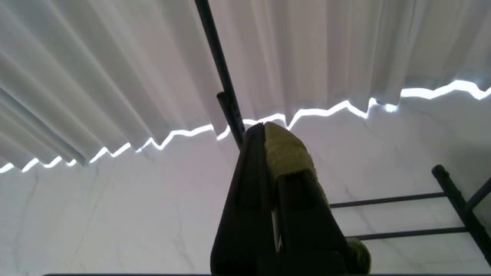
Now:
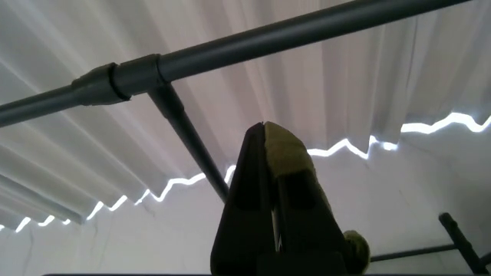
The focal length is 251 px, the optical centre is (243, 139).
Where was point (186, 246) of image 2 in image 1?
[181, 188]
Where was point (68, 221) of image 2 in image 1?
[73, 162]
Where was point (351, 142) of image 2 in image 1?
[352, 104]
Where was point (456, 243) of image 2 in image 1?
[446, 191]
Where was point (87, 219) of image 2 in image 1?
[90, 162]
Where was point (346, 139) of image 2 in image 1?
[347, 101]
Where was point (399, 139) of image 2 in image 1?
[399, 102]
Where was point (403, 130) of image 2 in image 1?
[403, 94]
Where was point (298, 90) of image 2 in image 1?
[301, 36]
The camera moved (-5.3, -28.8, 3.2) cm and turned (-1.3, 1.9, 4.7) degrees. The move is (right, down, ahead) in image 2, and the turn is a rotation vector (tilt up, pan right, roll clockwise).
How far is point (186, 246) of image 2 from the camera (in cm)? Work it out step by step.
Same point in image 1: (181, 188)
Lens distortion: small
Corrected for the turn = (181, 188) rotated by (1.3, -1.9, -4.7) degrees = (176, 188)
Disparity in y = 188 - 246 = -58 px
Pixels from centre = 188 - 139 = 49 px
Depth = (focal length * move down - pixels from centre * move ahead) / disparity = (251 * (-28.8) - 49 * 3.2) / (-58) = (-7228.8 - 156.8) / (-58) = -7385.6 / (-58) = 127.3 cm
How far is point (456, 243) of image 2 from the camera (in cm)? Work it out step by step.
Same point in image 1: (446, 191)
Lens distortion: small
Corrected for the turn = (446, 191) rotated by (1.3, -1.9, -4.7) degrees = (435, 168)
Disparity in y = 168 - 243 = -75 px
Pixels from centre = 168 - 139 = 29 px
Depth = (focal length * move down - pixels from centre * move ahead) / disparity = (251 * (-28.8) - 29 * 3.2) / (-75) = (-7228.8 - 92.8) / (-75) = -7321.6 / (-75) = 97.6 cm
